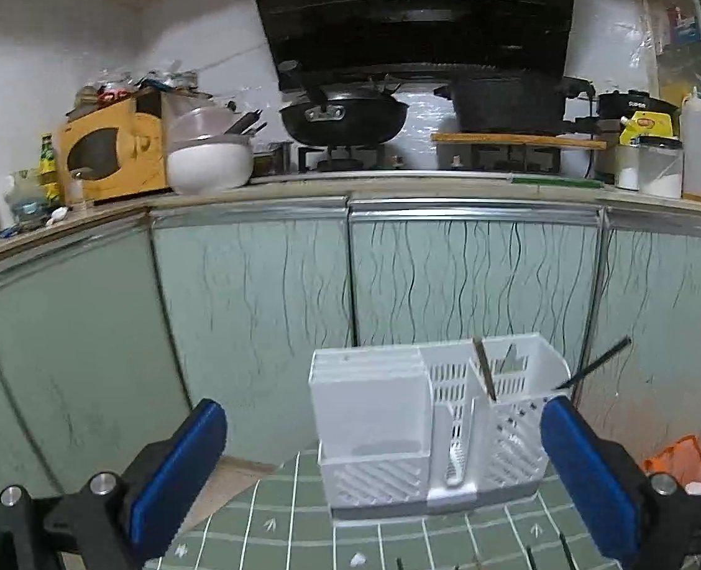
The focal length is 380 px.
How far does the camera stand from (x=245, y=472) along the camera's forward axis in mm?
964

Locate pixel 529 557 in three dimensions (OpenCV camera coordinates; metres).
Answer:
(0.175, 0.276, 0.282)

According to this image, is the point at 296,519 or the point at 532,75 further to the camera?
the point at 532,75

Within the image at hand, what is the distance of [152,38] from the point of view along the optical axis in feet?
3.872

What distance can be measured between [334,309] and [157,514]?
0.654 m

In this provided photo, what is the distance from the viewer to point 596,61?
0.887 metres

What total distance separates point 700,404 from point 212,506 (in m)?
1.265

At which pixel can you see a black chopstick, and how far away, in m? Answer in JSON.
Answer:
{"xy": [600, 363], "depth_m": 0.274}

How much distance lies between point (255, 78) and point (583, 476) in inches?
54.86

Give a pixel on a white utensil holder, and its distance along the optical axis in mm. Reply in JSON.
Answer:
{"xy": [376, 422], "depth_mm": 331}

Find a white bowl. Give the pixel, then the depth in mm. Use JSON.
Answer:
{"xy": [211, 164], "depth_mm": 690}

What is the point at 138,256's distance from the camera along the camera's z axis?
0.735 meters

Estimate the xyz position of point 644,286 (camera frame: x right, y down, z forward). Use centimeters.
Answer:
(53.8, -0.2, 55.0)

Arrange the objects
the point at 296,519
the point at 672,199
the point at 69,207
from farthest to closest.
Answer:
the point at 69,207
the point at 672,199
the point at 296,519

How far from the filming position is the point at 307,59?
1040 millimetres

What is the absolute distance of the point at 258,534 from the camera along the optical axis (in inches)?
13.65

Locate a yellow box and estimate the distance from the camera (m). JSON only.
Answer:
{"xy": [109, 148], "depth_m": 0.894}

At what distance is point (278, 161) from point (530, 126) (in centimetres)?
70.3

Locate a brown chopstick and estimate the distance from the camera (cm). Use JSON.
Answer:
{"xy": [485, 369], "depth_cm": 28.8}

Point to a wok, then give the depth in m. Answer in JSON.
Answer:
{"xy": [345, 117], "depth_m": 0.787}

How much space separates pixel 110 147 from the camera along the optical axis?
0.892 meters

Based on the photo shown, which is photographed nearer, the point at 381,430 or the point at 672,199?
the point at 381,430

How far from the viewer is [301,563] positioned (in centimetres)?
31.2
